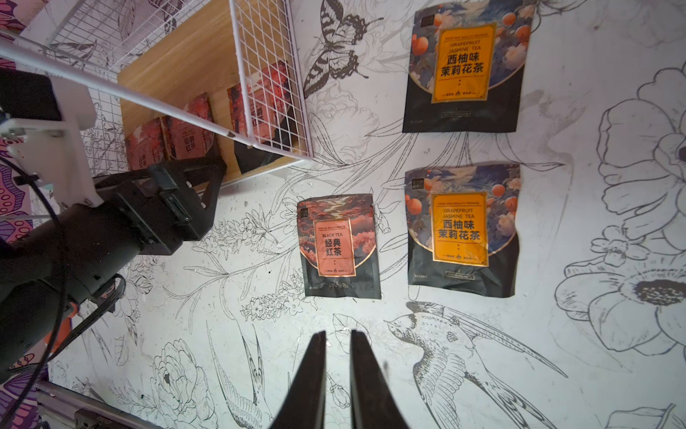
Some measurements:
grip width for the orange-label tea bag @ [332, 231] (cm) ... 3.7
the orange-label tea bag @ [332, 231] depth from viewpoint (cm) ... 22.8
